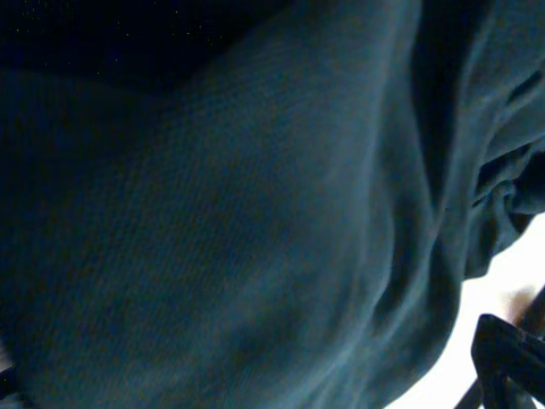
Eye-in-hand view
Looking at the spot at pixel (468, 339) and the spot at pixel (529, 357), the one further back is the spot at pixel (468, 339).
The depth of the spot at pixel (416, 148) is 12 cm.
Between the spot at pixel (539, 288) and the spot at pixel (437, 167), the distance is 52 cm.
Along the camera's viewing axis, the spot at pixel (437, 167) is 12 cm out.
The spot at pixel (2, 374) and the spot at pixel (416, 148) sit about 12 cm from each other.
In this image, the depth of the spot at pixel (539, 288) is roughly 51 cm.
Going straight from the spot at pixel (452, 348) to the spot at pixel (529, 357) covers 29 cm.
